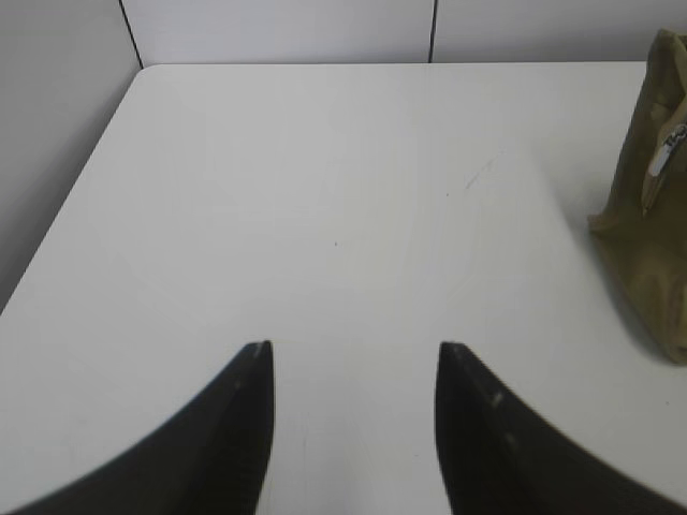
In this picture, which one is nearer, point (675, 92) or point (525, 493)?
point (525, 493)

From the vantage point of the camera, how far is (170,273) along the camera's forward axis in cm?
44.2

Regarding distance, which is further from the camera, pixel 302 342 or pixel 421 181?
pixel 421 181

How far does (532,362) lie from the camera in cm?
37.9

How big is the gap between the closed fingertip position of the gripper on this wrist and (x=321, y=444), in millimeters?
242

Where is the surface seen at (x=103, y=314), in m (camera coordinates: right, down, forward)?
(-0.187, 0.059, 0.415)

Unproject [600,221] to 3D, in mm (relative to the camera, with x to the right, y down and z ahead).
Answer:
(219, -16, 454)

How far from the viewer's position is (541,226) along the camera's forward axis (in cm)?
47.0

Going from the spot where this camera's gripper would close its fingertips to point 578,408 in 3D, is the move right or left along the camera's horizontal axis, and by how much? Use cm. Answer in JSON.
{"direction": "right", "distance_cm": 15.4}

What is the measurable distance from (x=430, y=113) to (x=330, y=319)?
11.72 inches

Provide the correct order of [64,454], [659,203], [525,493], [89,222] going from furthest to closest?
1. [89,222]
2. [659,203]
3. [64,454]
4. [525,493]

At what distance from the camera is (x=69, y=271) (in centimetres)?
44.5

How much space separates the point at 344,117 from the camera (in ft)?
1.941

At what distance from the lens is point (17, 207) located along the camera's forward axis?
491 mm

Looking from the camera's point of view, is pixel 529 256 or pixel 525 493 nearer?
pixel 525 493

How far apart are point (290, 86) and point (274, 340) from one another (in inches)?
14.10

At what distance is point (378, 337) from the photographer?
0.395 metres

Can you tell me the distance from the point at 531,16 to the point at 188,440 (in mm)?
707

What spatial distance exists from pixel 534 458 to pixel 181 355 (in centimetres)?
35.0

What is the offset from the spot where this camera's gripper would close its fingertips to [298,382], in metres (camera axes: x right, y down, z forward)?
(-0.034, 0.065, 0.252)

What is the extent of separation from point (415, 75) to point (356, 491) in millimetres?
491

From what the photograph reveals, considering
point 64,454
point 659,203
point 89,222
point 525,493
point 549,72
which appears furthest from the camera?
point 549,72

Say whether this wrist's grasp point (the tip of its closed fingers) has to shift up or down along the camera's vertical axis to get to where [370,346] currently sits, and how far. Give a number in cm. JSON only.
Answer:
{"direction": "down", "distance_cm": 4.3}

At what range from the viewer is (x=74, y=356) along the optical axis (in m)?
0.390

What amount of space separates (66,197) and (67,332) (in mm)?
211

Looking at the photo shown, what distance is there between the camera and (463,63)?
2.208 feet

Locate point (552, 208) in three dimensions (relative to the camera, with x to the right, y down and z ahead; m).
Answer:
(0.191, -0.029, 0.486)
